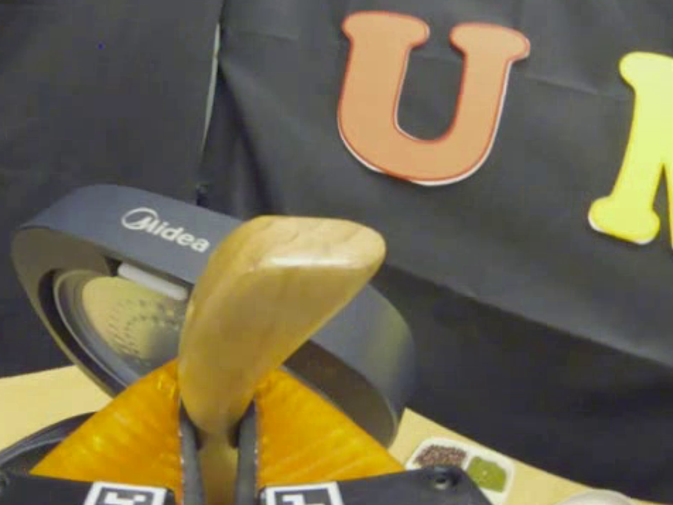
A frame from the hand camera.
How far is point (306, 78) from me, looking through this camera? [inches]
28.1 inches
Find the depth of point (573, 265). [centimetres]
61.1 centimetres
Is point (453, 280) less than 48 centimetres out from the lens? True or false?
false
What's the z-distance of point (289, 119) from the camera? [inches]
29.2 inches
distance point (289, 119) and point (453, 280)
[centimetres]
40.3 centimetres
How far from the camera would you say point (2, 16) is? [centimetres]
63.8 centimetres
